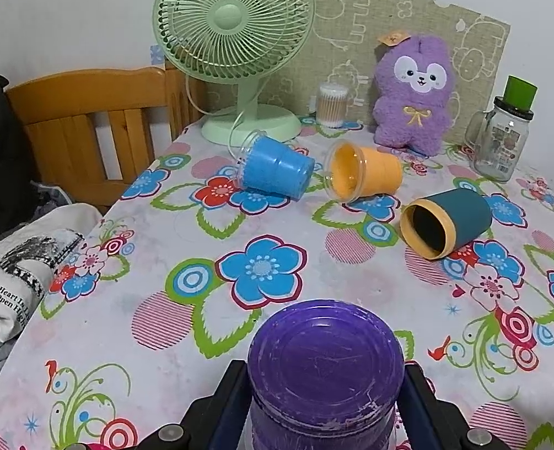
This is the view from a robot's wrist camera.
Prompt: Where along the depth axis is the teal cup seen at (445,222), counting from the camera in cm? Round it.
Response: 30 cm

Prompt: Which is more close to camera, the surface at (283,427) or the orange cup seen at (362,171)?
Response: The surface at (283,427)

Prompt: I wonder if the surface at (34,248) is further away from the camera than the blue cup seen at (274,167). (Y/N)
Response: Y

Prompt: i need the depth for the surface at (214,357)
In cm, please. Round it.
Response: 25 cm

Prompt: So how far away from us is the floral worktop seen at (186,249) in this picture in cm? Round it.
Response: 34 cm

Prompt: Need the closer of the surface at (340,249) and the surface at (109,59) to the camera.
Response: The surface at (340,249)

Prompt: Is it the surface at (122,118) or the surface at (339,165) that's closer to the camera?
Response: The surface at (339,165)

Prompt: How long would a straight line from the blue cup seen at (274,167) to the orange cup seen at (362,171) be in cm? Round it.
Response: 10 cm

